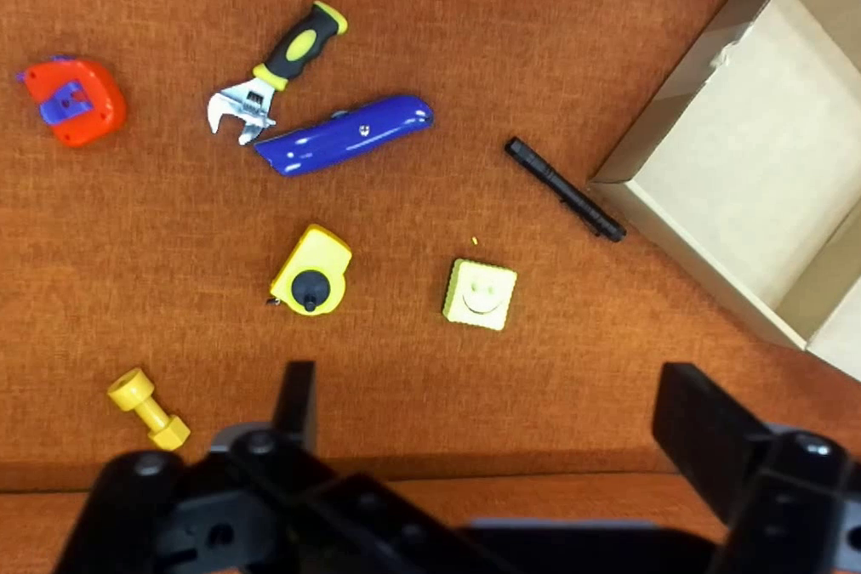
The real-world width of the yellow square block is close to 5.4 cm.
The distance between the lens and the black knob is 47.2 cm.
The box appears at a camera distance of 55.2 cm.
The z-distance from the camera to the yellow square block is 51.2 cm.
